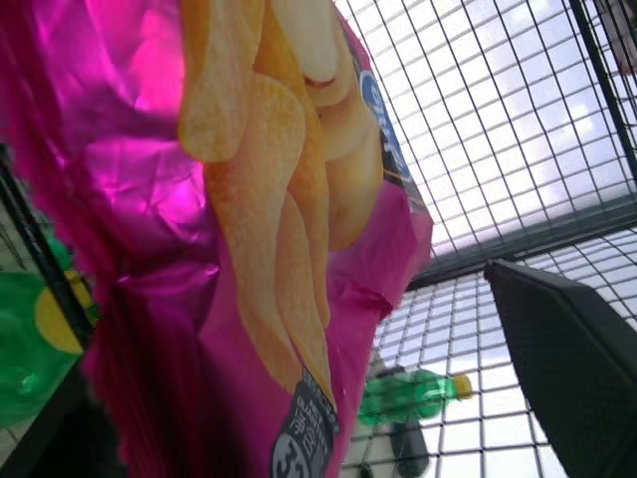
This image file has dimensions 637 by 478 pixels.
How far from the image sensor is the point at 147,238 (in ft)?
0.206

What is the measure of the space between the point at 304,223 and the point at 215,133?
1.12 inches

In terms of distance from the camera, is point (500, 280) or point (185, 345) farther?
point (500, 280)

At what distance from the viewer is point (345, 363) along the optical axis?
100mm

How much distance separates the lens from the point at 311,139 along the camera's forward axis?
0.090m

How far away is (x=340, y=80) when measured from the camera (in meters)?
0.107

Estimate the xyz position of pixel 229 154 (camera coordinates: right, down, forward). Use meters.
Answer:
(-0.014, -0.014, 0.068)

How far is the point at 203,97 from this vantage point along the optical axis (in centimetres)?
6.7

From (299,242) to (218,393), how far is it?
0.034 m

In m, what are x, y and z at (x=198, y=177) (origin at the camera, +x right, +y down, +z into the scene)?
(-0.018, -0.010, 0.063)

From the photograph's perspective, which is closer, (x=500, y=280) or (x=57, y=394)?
(x=57, y=394)

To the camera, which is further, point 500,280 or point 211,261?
point 500,280

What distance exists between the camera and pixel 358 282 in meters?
0.116

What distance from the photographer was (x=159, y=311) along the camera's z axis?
0.193 feet

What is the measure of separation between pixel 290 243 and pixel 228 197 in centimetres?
1.9

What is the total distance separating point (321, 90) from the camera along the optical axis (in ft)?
0.322

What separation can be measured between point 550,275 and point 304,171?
5.7 centimetres

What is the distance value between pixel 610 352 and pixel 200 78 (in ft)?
0.263

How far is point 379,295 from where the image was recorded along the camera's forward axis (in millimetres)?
120

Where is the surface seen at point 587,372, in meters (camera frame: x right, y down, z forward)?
(0.046, 0.023, 0.065)
